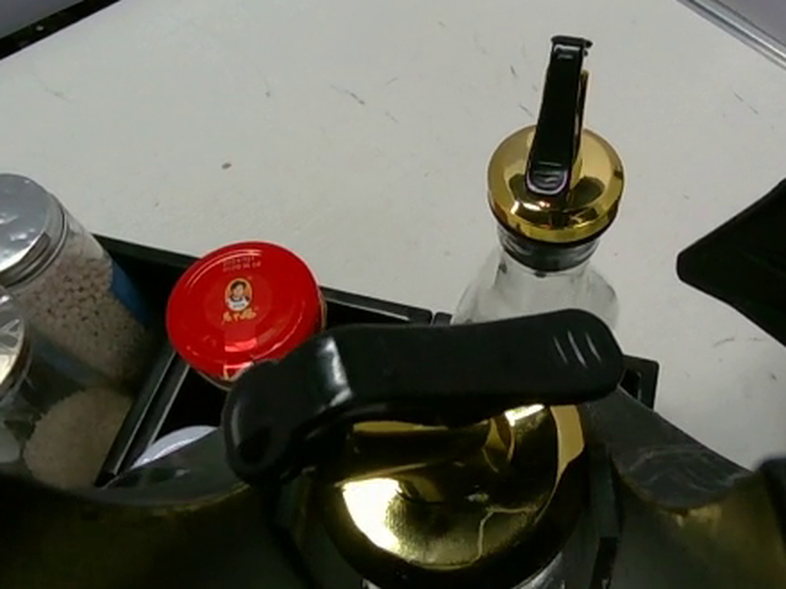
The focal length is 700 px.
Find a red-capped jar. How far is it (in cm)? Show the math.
Location: (247, 302)
Edge pixels: (174, 344), (309, 270)
Apparent size = sqrt((309 - 174)^2 + (344 - 270)^2) = 154 px
Actual size ≈ 6.4 cm
Depth = focal length * actual size / apparent size = 700 * 6.4 / 154 = 29.1 cm
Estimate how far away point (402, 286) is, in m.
0.468
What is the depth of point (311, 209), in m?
0.497
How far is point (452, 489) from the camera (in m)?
0.095
